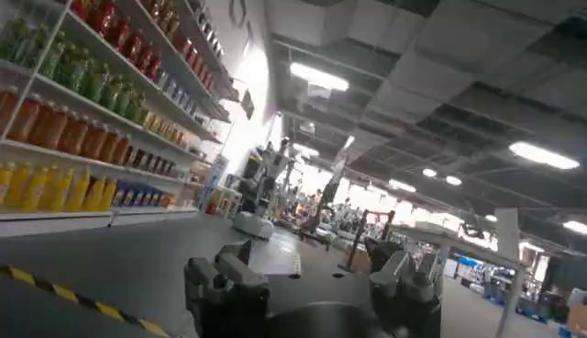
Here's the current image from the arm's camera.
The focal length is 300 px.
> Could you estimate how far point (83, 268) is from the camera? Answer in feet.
4.6 feet.
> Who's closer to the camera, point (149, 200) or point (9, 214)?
Point (9, 214).
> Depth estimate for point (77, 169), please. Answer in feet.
6.1 feet.
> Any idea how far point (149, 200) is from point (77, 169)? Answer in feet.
3.5 feet.
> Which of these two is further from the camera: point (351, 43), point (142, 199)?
Point (351, 43).
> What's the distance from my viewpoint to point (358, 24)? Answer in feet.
15.6 feet.
